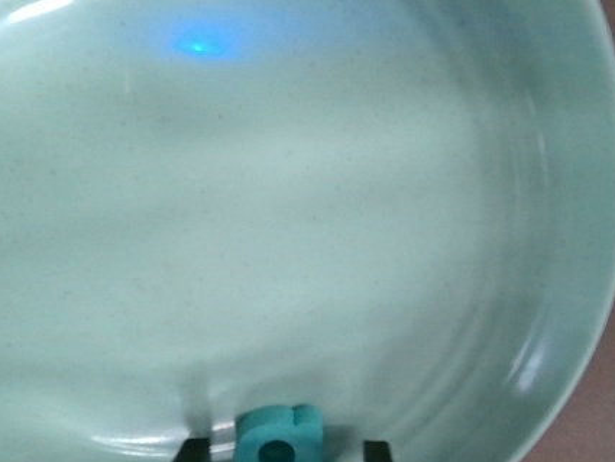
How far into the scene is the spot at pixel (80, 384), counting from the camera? About 6in
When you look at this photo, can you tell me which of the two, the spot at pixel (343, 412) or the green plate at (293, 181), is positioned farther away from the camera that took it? The spot at pixel (343, 412)
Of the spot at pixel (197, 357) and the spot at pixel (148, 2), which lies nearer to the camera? The spot at pixel (148, 2)
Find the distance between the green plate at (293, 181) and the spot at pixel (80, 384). About 3in
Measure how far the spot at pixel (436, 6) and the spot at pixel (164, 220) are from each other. About 3in
